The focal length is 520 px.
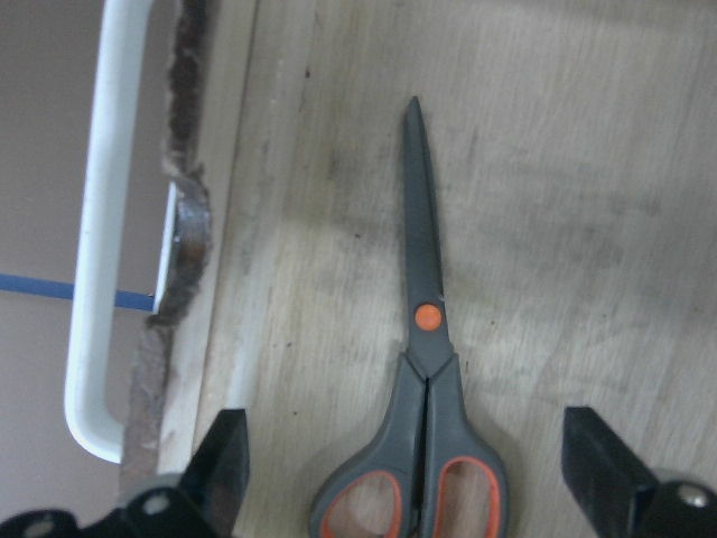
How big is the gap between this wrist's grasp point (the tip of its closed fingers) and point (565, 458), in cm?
4.8

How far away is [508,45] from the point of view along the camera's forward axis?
18.1 cm

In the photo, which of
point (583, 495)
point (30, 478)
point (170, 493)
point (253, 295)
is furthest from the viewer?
point (30, 478)

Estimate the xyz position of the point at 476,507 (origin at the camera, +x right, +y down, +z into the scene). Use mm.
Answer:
(44, 93, 201)

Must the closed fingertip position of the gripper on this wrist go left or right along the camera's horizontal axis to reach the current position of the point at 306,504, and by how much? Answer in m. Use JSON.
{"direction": "left", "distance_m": 0.034}

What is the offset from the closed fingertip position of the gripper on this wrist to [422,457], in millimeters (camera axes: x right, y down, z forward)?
(10, 13, 33)

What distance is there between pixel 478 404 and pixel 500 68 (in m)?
0.123

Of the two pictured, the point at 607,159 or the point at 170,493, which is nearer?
the point at 170,493

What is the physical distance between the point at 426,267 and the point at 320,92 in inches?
2.85

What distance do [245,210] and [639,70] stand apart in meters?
0.144

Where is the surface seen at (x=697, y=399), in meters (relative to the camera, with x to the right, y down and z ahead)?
(0.129, 0.051, 0.199)

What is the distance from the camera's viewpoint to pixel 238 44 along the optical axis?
13.6 cm

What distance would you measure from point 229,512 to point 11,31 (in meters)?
0.306

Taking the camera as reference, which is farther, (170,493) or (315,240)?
(315,240)

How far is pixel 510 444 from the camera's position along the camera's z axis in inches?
7.85

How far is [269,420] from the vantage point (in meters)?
0.199

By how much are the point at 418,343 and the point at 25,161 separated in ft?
0.860

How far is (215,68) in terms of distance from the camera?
0.129 m

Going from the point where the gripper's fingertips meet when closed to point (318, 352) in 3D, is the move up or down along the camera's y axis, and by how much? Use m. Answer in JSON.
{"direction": "up", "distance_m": 0.026}

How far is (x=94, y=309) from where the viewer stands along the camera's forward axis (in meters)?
0.171

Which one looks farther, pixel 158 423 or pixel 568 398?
pixel 568 398

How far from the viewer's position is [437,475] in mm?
189

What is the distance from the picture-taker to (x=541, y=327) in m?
0.194

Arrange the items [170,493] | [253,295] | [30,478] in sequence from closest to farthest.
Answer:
[170,493] → [253,295] → [30,478]

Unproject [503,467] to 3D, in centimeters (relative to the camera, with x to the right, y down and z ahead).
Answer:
(5.3, 7.5, 19.4)

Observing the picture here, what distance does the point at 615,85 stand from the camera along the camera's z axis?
182 millimetres

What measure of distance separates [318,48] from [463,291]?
0.101 m
